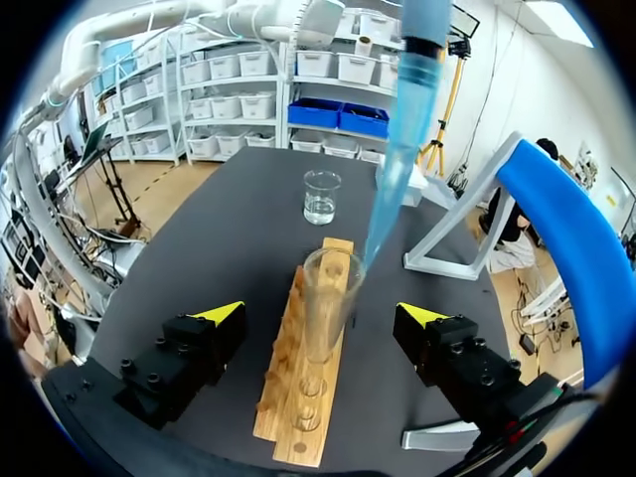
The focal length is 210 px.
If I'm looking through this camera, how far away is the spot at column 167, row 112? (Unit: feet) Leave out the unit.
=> 5.1
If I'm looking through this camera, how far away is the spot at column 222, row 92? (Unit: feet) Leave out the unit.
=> 6.2
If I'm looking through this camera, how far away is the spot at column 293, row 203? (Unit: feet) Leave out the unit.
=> 1.4
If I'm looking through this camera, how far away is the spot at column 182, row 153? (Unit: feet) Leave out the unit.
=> 6.8
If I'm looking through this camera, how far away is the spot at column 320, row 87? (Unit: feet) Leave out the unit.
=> 5.9
